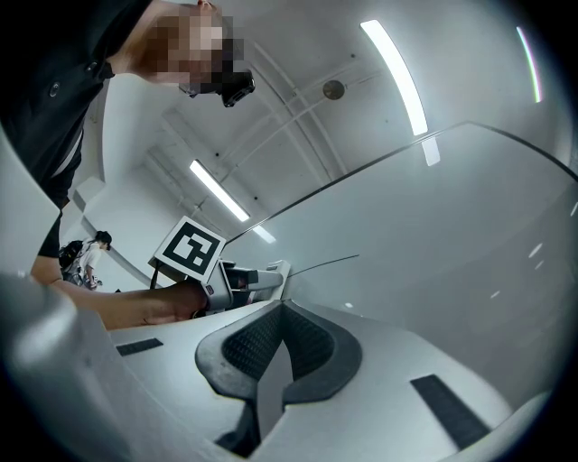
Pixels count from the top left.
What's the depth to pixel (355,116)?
It's roughly 151.3cm from the lens.
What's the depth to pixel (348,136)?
It's roughly 171.8cm from the lens.
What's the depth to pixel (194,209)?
It's roughly 272.2cm from the lens.
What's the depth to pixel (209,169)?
It's roughly 220.4cm from the lens.
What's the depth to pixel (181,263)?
It's roughly 12.7cm from the lens.
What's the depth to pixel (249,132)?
It's roughly 178.9cm from the lens.
